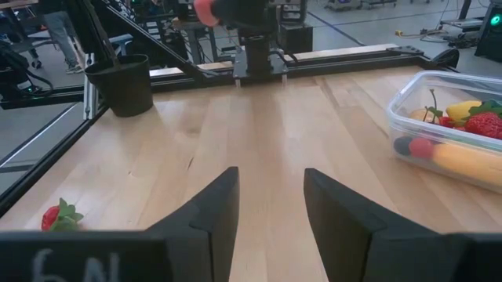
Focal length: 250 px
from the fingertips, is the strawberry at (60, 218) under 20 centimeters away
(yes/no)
No
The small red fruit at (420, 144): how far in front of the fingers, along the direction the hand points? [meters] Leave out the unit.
0.173
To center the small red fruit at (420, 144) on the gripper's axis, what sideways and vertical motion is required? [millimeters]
right by 185 and down by 51
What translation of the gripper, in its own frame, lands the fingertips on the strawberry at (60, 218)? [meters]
left by 0.216, down by 0.120 and forward by 0.127
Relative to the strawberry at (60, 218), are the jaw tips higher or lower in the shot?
Higher
